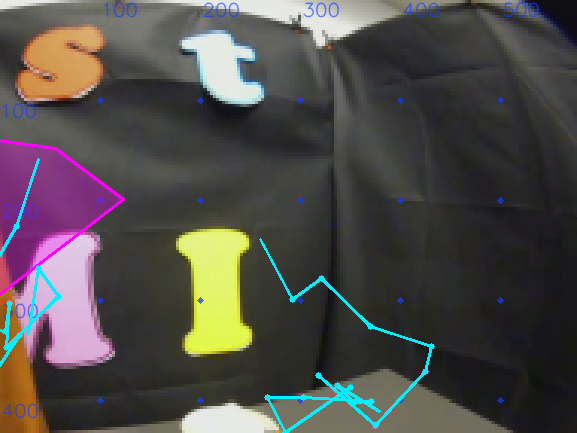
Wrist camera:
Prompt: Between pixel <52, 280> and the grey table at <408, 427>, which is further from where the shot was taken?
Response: Pixel <52, 280>.

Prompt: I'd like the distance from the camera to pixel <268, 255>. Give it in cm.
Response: ~87.5 centimeters.

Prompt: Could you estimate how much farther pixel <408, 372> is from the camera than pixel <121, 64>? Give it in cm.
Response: ~14.7 centimeters.

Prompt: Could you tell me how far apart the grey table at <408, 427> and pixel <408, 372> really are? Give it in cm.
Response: ~56.6 centimeters.

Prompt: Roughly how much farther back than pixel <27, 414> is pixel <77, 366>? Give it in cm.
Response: ~33.2 centimeters.

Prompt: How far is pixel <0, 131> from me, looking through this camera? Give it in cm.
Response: ~51.5 centimeters.

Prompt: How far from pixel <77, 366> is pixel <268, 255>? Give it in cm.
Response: ~55.1 centimeters.

